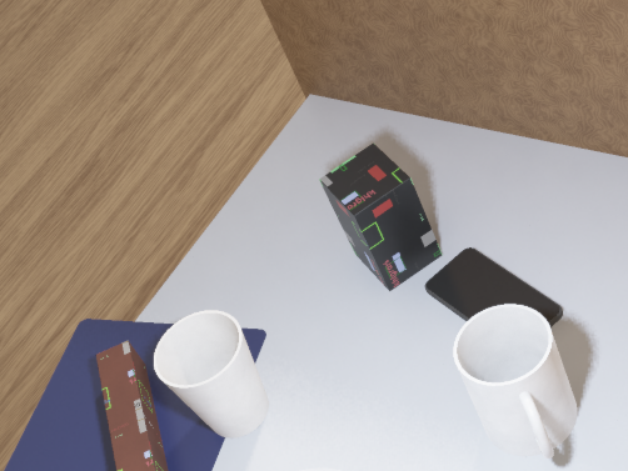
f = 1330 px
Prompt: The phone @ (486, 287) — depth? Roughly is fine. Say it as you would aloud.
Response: one hundred thirty-two centimetres

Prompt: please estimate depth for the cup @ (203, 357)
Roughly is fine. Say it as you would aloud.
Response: one hundred thirty-two centimetres

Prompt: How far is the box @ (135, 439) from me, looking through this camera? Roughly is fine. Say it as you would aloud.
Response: one hundred twenty-nine centimetres

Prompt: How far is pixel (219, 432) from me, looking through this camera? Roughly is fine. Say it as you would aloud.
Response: one hundred thirty-one centimetres

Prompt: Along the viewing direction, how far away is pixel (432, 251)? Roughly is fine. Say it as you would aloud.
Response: one hundred thirty-seven centimetres

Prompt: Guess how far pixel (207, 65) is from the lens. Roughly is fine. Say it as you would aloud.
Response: two hundred ninety-two centimetres

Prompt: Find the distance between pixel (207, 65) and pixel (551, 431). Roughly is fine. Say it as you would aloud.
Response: one hundred eighty-nine centimetres

